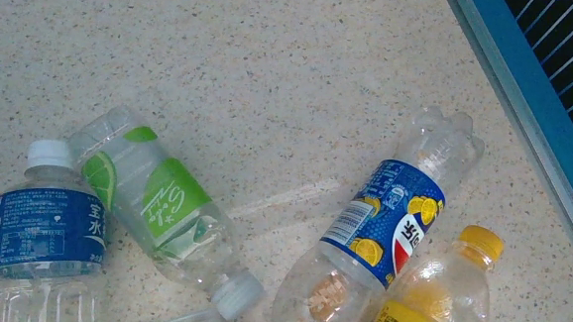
Can you confirm whether the green-label bottle seen at (163, 205) is wider than 41 millimeters? Write 1 for yes and 0 for no.
1

From the camera's view, to reach the green-label bottle seen at (163, 205), which way must the blue lemon-label bottle seen at (387, 229) travel horizontally?
left

